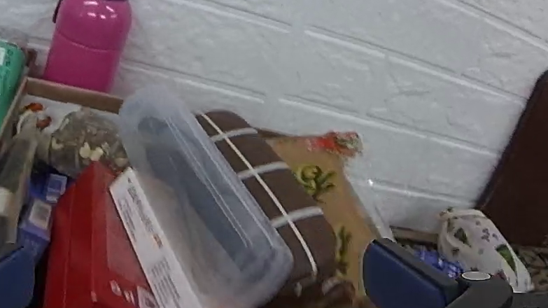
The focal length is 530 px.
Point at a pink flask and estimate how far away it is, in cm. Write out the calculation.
Pixel: (88, 37)
Endpoints: (52, 25), (126, 44)
Span in the image = √((126 − 52)² + (44 − 25)²) = 76 px
Physical span ≈ 6.3 cm
Distance from the camera = focal length × physical span / span in the image = 530 × 6.3 / 76 = 43.9 cm
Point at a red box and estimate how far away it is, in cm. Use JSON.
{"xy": [103, 276], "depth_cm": 22.4}
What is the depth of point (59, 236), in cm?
27.5
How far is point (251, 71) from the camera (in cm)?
51.0
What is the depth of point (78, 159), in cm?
35.1
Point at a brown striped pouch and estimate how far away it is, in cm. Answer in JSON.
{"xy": [269, 177], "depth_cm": 29.5}
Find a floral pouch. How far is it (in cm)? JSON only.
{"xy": [480, 241], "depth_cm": 51.1}
